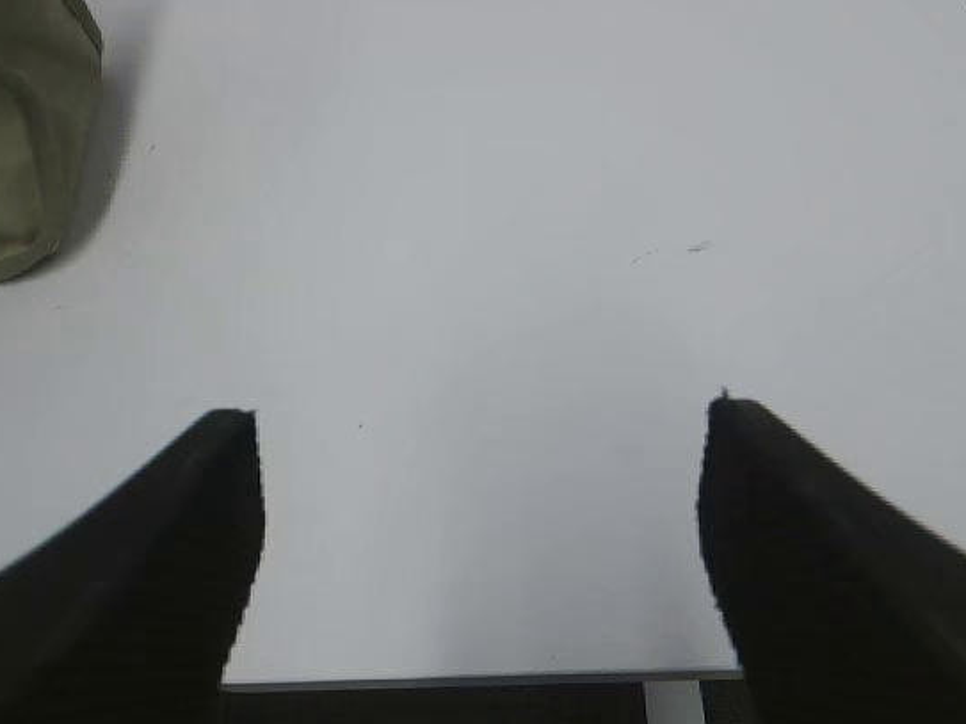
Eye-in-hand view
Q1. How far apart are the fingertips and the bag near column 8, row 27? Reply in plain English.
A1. 38.0 cm from the fingertips.

